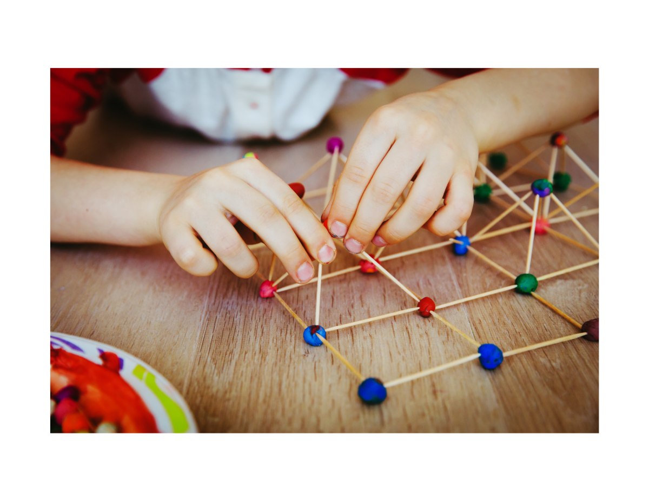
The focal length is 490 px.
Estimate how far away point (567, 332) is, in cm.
28.0
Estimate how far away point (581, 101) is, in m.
0.372
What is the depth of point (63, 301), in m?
0.318
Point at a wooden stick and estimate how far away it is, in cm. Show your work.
Location: (432, 370)
Opposite edges: (384, 385), (479, 354)
Size in the image = sqrt((479 - 384)^2 + (385 - 354)^2) = 100 px
Actual size ≈ 5.2 cm
Depth = focal length * actual size / size in the image = 490 * 5.2 / 100 = 25.5 cm
